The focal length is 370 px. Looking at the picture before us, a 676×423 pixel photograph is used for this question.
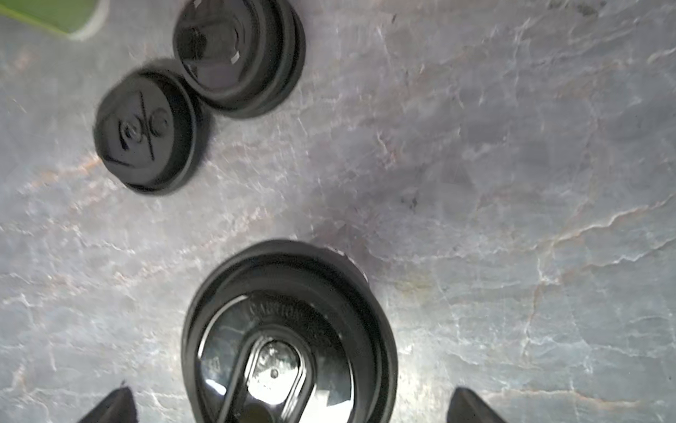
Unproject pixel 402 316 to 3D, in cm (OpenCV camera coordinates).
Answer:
(3.9, 6.3, 24.9)

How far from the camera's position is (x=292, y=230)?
0.257 metres

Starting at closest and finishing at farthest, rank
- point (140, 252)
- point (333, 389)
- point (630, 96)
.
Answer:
1. point (333, 389)
2. point (630, 96)
3. point (140, 252)

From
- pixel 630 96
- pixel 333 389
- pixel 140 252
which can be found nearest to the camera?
pixel 333 389

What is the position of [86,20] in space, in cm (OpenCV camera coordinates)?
(-19.8, -14.0, 26.0)

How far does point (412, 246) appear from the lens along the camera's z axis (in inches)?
9.74

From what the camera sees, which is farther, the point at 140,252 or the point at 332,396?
the point at 140,252

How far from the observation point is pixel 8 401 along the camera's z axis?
0.293m

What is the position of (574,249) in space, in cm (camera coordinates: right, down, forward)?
(13.5, 2.0, 23.7)

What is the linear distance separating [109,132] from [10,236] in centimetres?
14.9

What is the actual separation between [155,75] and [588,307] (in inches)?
12.24

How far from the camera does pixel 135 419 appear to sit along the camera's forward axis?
0.093 metres

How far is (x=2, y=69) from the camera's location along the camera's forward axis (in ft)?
0.948

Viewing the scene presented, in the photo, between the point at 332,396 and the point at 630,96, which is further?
the point at 630,96

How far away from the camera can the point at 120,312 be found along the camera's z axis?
0.277 metres

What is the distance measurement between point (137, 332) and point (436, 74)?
0.282 metres

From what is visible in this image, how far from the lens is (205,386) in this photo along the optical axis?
0.137 meters

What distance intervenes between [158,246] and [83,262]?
2.89 inches

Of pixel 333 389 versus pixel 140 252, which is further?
pixel 140 252

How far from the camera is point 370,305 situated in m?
0.141

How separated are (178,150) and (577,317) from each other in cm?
26.7

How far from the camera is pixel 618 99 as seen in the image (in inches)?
9.15

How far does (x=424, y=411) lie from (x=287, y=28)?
244 millimetres
